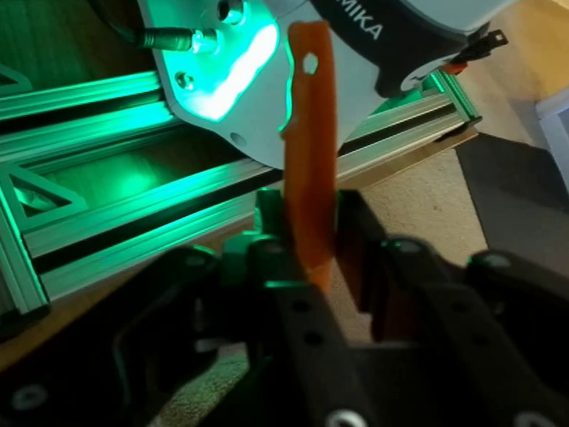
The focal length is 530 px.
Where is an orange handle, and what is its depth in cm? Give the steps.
Pixel: (309, 132)
Edges: (284, 155), (336, 155)
Span in the image = 336 - 284 = 52 px
Real span ≈ 1.5 cm
Depth = focal length × real span / span in the image = 530 × 1.5 / 52 = 15.3 cm
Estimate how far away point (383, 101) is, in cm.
31.9
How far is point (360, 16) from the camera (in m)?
0.266
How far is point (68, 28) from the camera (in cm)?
37.6
